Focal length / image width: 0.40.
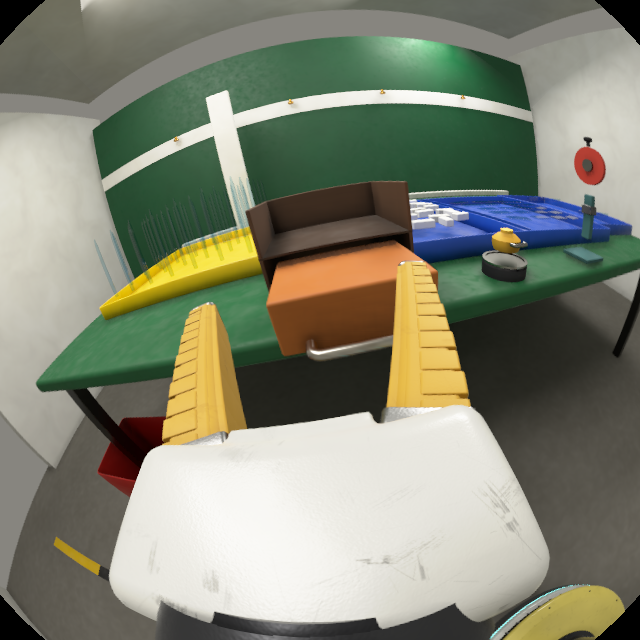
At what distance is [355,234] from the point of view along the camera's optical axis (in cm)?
35.2

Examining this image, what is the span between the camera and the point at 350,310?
0.254 m

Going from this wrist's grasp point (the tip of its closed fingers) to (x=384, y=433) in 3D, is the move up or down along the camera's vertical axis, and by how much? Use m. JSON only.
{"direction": "down", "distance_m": 0.036}

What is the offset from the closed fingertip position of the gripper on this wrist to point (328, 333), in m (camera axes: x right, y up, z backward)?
(0.017, -0.028, -0.098)

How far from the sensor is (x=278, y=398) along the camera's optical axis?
1.269 meters

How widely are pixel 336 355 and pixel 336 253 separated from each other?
0.163 meters

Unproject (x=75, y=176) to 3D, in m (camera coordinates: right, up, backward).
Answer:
(-2.306, 1.354, -1.311)

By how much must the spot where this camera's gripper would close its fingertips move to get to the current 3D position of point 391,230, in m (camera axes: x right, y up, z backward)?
(0.111, 0.115, -0.173)

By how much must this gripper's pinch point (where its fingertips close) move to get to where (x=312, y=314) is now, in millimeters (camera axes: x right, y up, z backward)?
(1, -8, -86)

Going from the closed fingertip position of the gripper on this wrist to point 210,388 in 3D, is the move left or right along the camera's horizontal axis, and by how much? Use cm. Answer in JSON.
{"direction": "left", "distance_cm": 3.2}

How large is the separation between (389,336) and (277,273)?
16.3 cm

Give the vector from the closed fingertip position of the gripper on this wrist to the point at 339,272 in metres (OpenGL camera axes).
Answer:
(0.030, 0.039, -0.111)

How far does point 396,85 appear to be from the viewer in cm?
150.9

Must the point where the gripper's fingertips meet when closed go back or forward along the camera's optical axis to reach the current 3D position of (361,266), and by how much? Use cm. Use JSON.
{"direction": "forward", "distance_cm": 11.5}

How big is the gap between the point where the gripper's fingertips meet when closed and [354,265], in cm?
14.0

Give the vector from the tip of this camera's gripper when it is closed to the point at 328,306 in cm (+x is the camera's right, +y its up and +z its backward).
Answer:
(1.7, -0.1, -8.2)

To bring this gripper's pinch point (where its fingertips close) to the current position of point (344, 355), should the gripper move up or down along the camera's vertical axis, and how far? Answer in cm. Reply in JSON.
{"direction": "down", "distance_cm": 4.8}

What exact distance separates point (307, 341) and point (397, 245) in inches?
7.32

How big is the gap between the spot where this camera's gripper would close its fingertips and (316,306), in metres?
0.081

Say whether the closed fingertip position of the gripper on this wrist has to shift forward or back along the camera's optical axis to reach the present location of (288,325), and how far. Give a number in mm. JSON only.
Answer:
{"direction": "forward", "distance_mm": 90}
